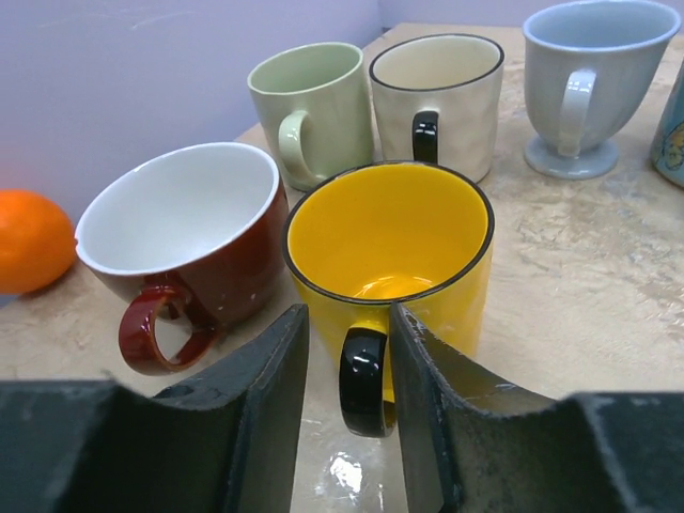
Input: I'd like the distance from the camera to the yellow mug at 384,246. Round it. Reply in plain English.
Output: The distance from the camera to the yellow mug at 384,246 is 9 inches.
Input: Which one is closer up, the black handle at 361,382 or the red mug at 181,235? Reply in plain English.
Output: Checking the black handle at 361,382 against the red mug at 181,235, the one with less depth is the black handle.
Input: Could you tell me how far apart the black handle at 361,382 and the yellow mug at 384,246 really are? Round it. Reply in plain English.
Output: The distance from the black handle at 361,382 to the yellow mug at 384,246 is 4 inches.
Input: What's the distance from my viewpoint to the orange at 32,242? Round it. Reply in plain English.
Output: From where the picture was taken, the orange at 32,242 is about 11 inches away.
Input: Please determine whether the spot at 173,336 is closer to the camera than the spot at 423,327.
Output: no
